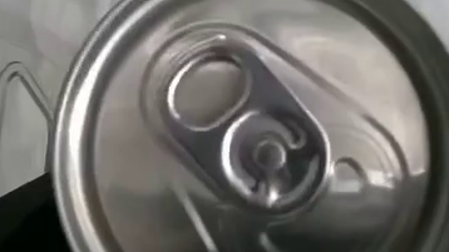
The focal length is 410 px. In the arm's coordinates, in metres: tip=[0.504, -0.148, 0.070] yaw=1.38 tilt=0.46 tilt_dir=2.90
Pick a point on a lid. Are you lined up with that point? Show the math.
Lid: at (262, 137)
Where the gripper would land: (233, 167)
Error right in the image ≈ 0.001 m
Error up in the image ≈ 0.007 m
Image right, in the arm's axes = (cos(yaw), sin(yaw)) = (cos(1.38), sin(1.38)) = (0.190, 0.982)
Image up, in the arm's axes = (-sin(yaw), cos(yaw)) = (-0.982, 0.190)
Move = error right × image right + error up × image up = 0.001 × (0.190, 0.982) + 0.007 × (-0.982, 0.190) = (-0.007, 0.002) m
New position = tip + move = (0.504, -0.148) + (-0.007, 0.002) = (0.497, -0.146) m
Distance to move = √((-0.007)² + 0.002²) = 0.007 m
Lined up (within 0.02 m)? 0.007 < 0.02, so yes
